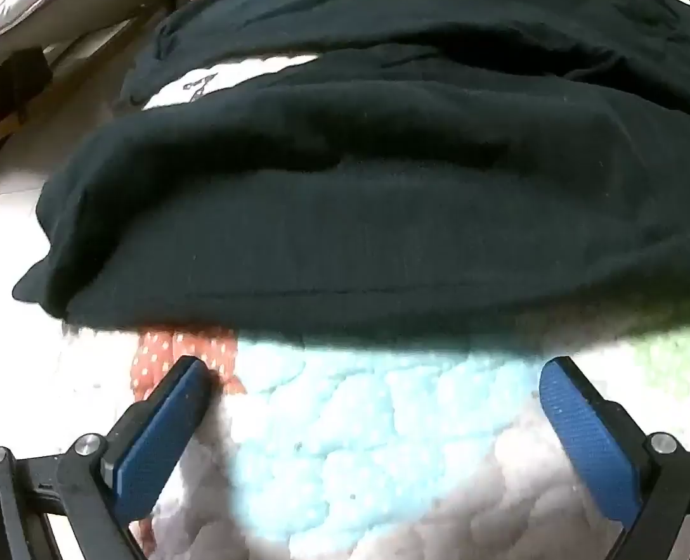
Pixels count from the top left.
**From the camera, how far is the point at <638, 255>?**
Somewhere near 0.110 m.

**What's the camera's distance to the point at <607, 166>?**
Roughly 0.128 m.

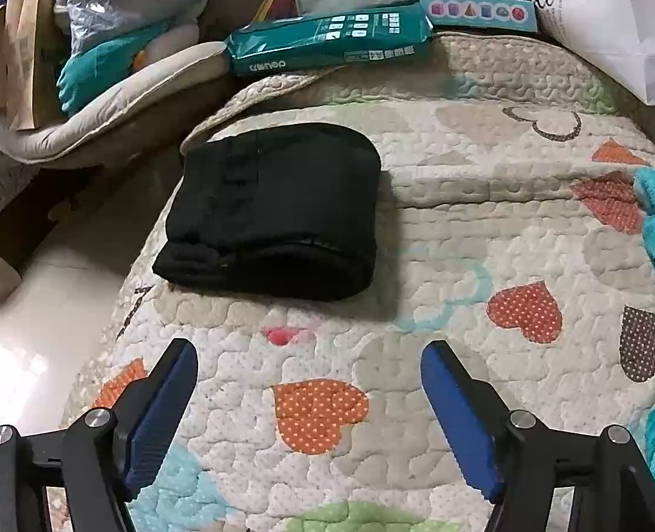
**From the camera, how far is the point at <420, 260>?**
Somewhere near 0.299 m.

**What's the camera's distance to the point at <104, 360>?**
Roughly 0.273 m.

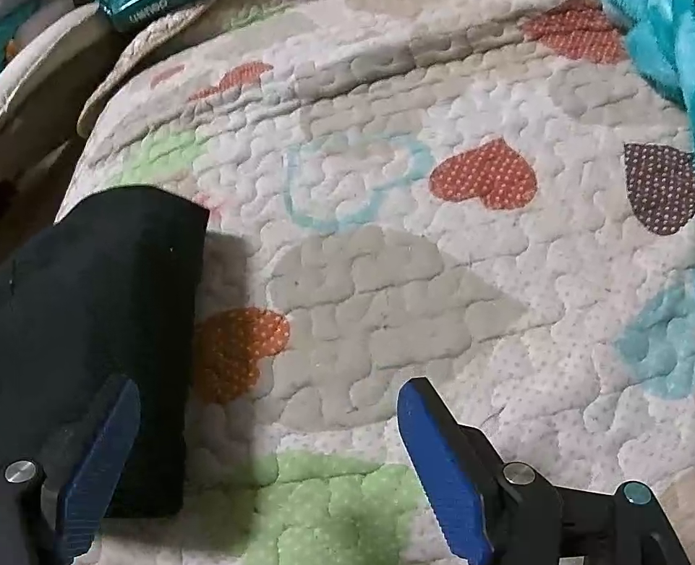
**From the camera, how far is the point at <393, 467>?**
Somewhere near 0.169 m.

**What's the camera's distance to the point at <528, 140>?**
Roughly 0.255 m.

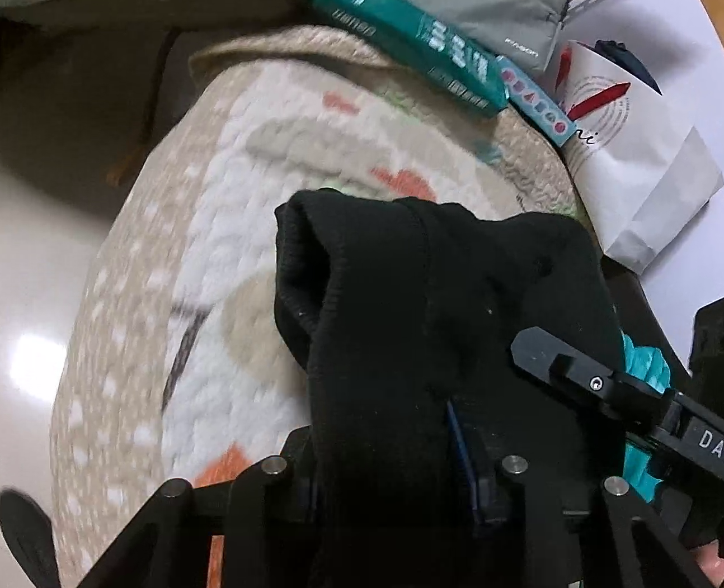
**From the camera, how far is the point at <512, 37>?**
Somewhere near 0.480 m.

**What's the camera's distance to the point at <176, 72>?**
Roughly 0.413 m.

